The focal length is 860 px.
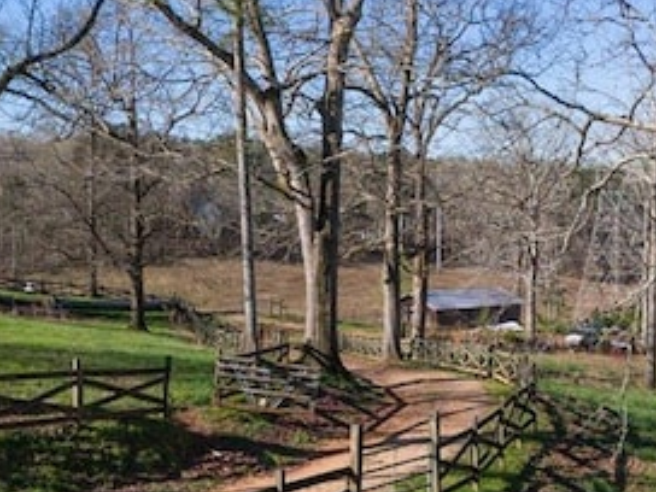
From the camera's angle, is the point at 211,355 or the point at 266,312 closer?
the point at 211,355

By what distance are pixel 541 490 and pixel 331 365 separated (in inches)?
384

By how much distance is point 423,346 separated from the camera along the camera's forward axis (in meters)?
30.6

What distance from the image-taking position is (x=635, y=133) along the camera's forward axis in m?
10.4

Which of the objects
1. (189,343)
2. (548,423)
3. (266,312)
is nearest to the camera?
(548,423)

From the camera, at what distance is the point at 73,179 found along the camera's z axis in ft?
153

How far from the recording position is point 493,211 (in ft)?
134

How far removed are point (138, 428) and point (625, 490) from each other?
8.44m

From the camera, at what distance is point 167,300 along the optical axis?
49.0 meters

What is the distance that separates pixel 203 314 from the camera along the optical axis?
156 ft

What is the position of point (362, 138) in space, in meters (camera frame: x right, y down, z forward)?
(0.89, -2.53, 21.23)

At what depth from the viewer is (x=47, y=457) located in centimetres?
1371

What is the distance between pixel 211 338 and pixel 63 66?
19560mm

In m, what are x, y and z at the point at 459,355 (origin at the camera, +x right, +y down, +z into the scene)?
(4.46, 3.72, 28.66)

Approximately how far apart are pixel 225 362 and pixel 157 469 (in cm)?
499

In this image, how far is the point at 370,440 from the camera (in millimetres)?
16985

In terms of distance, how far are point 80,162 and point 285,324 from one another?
13.2m

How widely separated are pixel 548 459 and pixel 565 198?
21.6 m

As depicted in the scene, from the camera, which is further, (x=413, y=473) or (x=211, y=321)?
(x=211, y=321)

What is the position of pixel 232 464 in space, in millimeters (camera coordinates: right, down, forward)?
(-1668, 3865, 15083)

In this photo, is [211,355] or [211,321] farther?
[211,321]

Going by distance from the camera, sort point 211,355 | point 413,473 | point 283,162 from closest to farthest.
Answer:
point 413,473
point 283,162
point 211,355

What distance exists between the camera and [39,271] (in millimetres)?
70487
